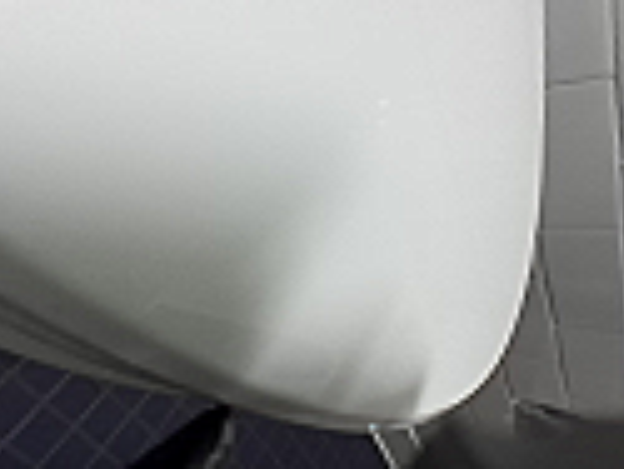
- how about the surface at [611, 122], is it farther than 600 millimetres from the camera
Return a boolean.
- False
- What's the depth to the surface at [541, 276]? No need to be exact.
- About 508 millimetres
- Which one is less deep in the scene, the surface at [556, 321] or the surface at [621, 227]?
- The surface at [621, 227]
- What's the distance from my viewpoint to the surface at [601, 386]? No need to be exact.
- About 562 millimetres
